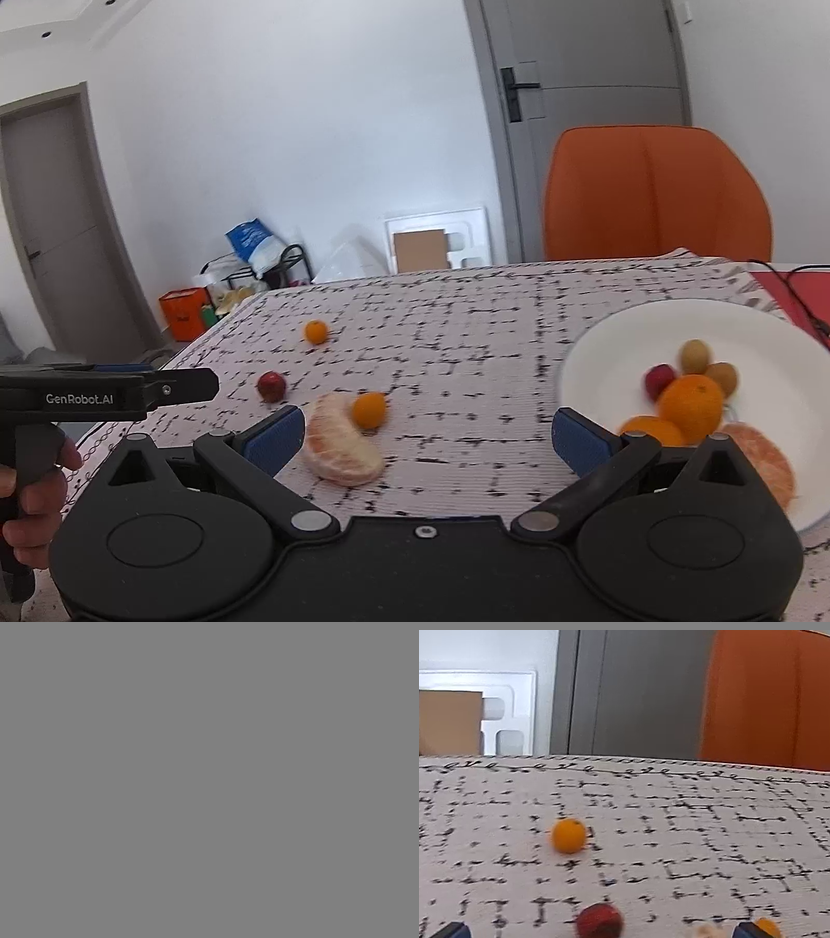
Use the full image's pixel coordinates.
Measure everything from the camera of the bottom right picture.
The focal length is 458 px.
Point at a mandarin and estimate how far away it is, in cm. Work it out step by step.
Pixel: (569, 835)
Endpoints: (550, 836), (587, 836)
Apparent span = 587 - 550 = 37 px
True span ≈ 2.7 cm
Distance from the camera = focal length · true span / apparent span = 458 · 2.7 / 37 = 33.4 cm
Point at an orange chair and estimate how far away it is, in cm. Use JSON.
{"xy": [799, 699], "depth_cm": 78.1}
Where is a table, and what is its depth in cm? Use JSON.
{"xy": [670, 803], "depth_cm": 40.4}
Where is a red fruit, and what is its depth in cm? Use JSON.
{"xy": [600, 926], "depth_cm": 23.5}
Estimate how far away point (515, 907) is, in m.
0.267
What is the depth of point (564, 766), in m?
0.444
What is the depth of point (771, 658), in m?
0.725
